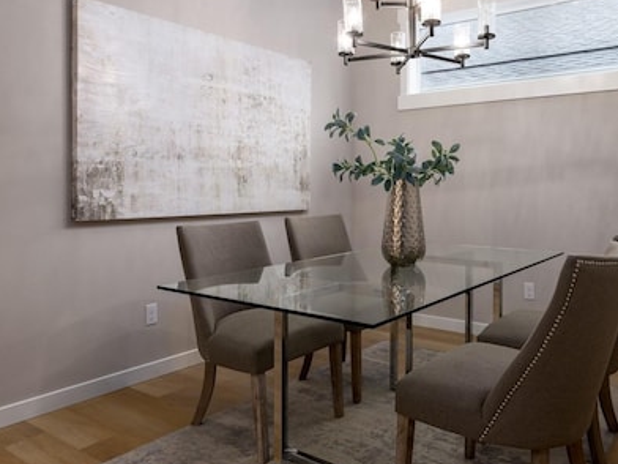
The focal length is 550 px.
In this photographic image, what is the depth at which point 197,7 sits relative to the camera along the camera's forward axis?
3.32 metres

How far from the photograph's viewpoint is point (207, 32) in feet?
11.0

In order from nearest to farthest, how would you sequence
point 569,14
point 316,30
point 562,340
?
point 562,340 → point 569,14 → point 316,30

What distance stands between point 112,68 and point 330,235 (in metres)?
1.48

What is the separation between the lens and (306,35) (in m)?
4.08

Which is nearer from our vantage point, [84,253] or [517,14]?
[84,253]

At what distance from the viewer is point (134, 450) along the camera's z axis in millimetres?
2345

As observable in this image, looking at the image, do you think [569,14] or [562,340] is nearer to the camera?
[562,340]

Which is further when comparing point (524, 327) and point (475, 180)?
point (475, 180)

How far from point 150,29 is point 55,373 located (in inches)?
73.2

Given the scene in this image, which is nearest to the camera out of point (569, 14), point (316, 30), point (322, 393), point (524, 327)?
point (524, 327)

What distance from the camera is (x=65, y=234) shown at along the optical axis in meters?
2.84

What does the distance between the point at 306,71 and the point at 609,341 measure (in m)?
3.07

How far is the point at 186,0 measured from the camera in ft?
10.7

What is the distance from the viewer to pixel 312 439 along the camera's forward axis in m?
2.41

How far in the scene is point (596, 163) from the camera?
3354 millimetres

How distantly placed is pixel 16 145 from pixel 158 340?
1315 mm

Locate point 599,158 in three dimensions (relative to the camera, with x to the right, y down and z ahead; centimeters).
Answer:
(187, -47, 334)

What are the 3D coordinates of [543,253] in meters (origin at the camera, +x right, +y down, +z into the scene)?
(1.25, 0.11, 2.83)

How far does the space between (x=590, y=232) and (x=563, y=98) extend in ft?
2.96

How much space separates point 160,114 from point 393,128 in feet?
6.36

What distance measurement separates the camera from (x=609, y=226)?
11.0ft

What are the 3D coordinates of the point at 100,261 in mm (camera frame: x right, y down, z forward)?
(-1089, 146, 2981)
